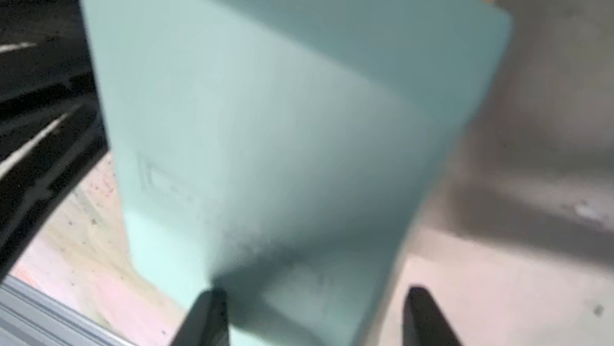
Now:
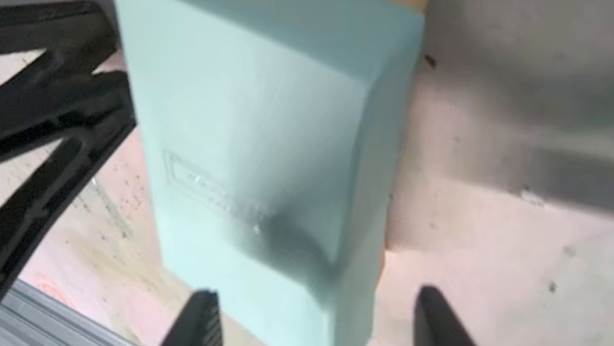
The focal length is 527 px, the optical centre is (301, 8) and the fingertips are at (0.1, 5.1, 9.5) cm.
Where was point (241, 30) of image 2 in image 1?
[261, 30]
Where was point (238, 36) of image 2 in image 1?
[255, 36]
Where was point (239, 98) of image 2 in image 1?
[247, 108]
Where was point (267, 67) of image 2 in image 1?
[297, 80]
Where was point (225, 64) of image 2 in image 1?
[228, 63]
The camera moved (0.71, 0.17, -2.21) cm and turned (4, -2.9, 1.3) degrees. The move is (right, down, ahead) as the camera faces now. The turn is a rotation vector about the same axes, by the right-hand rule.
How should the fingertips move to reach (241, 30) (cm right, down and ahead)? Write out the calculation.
In image 1: (261, 30)
Lens distortion: small
With the camera's turn undone = (261, 30) rotated by (-4, 2.9, -1.3) degrees = (289, 68)
Shift in x = 289 - 241 = 48 px
Pixels from centre = 289 - 301 = -12 px
Depth = (focal length × move right - pixels from centre × move ahead) / shift = (527 × 0.71 - (-12) × (-2.21)) / 48 = (374.17 - 26.52) / 48 = 347.65 / 48 = 7.2 cm
Right of the camera = (x - centre x) × depth / focal length = (241 - 301) × 7.2 / 527 = -0.8 cm
Down from the camera = (y - centre y) × depth / focal length = (30 - 8) × 7.2 / 527 = 0.3 cm
Offset = (right, down, depth) - fingertips = (-0.8, 0.3, 7.2) - (0.1, 5.1, 9.5) = (-0.9, -4.8, -2.3) cm
Between the fingers? no
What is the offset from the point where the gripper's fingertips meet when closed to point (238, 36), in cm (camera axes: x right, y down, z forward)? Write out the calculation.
In image 1: (255, 36)
Lens distortion: small
With the camera's turn undone = (255, 36) rotated by (-4, 2.9, -1.3) degrees = (283, 74)
Shift in x = 283 - 238 = 45 px
Pixels from centre = 283 - 301 = -18 px
Depth = (focal length × move right - pixels from centre × move ahead) / shift = (527 × 0.71 - (-18) × (-2.21)) / 45 = (374.17 - 39.78) / 45 = 334.39 / 45 = 7.4 cm
Right of the camera = (x - centre x) × depth / focal length = (238 - 301) × 7.4 / 527 = -0.9 cm
Down from the camera = (y - centre y) × depth / focal length = (36 - 8) × 7.4 / 527 = 0.4 cm
Offset = (right, down, depth) - fingertips = (-0.9, 0.4, 7.4) - (0.1, 5.1, 9.5) = (-1.0, -4.7, -2.1) cm
Between the fingers? no
